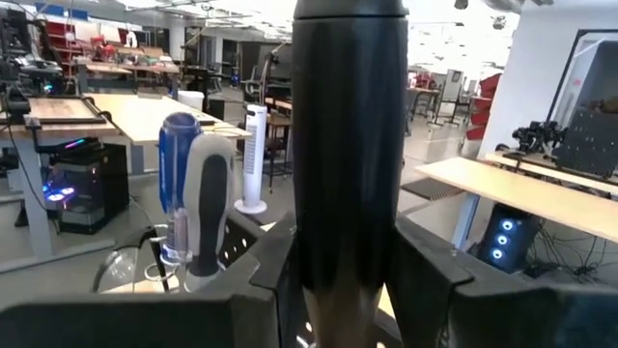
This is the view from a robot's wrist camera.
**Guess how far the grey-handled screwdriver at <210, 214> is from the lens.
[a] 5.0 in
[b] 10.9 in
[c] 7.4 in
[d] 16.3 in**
[c] 7.4 in

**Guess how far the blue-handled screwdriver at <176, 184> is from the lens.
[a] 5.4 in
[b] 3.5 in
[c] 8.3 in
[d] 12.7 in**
[c] 8.3 in

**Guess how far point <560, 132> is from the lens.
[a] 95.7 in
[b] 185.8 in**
[a] 95.7 in

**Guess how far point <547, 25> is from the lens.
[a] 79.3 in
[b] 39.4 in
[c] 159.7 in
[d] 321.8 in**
[c] 159.7 in

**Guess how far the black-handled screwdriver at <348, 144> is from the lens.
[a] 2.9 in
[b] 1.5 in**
[a] 2.9 in

